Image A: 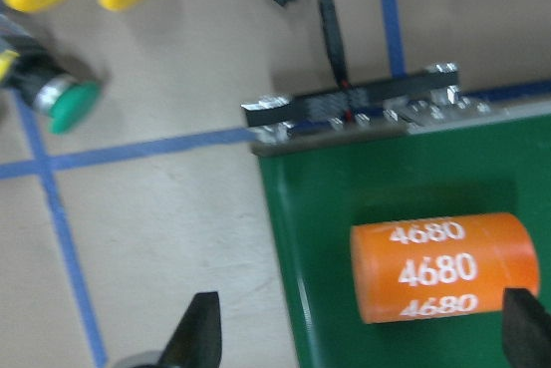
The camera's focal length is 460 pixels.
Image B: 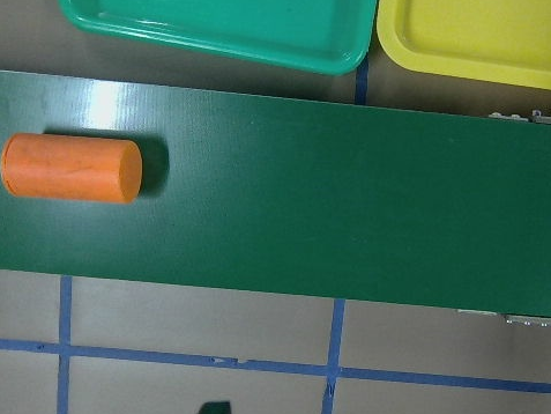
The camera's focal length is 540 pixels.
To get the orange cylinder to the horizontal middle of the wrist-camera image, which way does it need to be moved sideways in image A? left
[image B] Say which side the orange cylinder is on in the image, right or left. left
